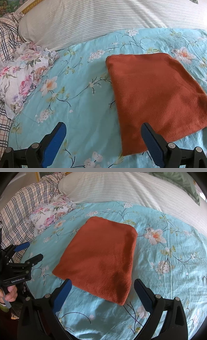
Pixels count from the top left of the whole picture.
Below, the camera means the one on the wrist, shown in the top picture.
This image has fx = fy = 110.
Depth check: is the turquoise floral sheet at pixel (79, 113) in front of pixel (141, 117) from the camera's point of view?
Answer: No
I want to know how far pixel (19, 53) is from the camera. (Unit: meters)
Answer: 0.488 meters
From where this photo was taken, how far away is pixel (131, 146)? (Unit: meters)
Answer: 0.171 meters
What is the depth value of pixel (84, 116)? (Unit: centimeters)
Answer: 27.6 centimeters
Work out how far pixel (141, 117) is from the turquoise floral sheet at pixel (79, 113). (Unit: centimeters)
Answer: 17.0 centimeters
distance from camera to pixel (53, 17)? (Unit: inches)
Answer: 18.0 inches
